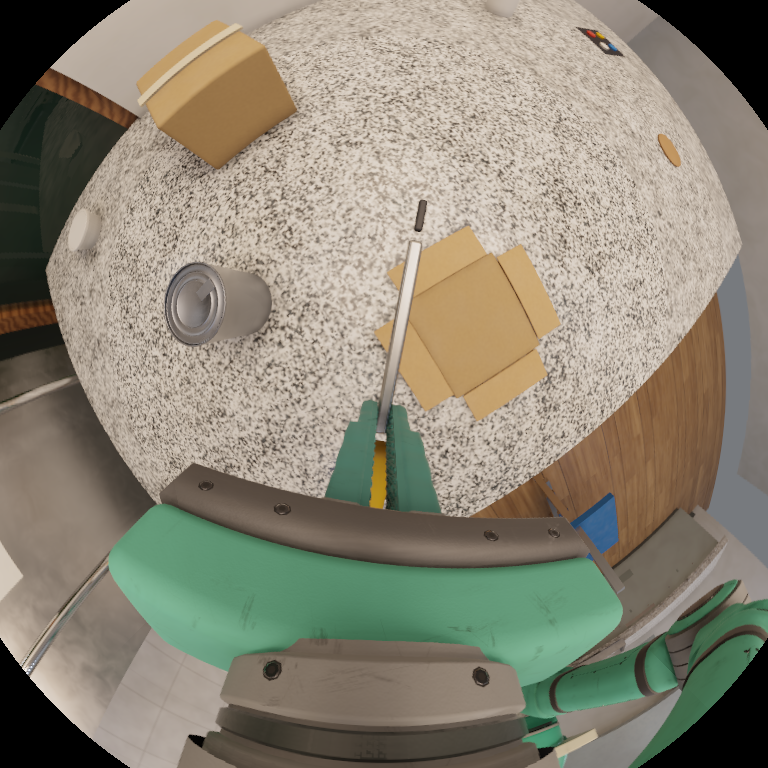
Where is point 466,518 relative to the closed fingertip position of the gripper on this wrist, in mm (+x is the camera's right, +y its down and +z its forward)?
(26, 16, -133)

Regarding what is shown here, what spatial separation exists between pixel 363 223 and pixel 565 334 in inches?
14.05

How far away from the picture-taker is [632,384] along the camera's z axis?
399mm

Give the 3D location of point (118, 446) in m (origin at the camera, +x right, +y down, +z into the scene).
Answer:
(-0.661, 0.156, 0.453)

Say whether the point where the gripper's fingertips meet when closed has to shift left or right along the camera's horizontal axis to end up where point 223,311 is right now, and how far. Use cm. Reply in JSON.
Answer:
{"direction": "left", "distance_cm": 16.8}

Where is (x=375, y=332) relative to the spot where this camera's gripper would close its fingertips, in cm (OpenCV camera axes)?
(-1.0, -9.6, 17.2)

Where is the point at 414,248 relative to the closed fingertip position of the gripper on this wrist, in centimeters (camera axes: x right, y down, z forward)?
(2.1, -11.5, -3.9)

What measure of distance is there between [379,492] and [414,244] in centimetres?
17.8

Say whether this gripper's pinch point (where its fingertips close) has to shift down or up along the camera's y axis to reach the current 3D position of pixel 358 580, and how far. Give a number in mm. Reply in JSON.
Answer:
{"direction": "down", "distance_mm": 16}

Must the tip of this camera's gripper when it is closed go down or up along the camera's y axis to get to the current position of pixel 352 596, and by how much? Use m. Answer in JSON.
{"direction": "down", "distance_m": 0.017}

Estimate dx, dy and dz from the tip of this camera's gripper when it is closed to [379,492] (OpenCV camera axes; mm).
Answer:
(-2, 57, -8)

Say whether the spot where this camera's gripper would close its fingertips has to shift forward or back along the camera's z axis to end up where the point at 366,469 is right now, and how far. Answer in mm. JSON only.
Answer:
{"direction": "back", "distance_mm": 94}

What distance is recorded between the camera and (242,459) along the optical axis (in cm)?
44.3

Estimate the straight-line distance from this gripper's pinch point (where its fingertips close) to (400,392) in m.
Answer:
0.203

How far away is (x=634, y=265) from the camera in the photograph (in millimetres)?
340

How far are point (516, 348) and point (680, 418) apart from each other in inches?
103.88

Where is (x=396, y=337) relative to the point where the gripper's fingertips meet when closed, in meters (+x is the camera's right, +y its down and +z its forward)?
(0.010, -0.056, -0.024)

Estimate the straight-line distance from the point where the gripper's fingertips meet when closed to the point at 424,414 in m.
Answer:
0.219

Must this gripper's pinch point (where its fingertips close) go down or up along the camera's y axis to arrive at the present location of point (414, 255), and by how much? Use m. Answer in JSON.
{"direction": "up", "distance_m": 0.110}

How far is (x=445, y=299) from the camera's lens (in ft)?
1.208
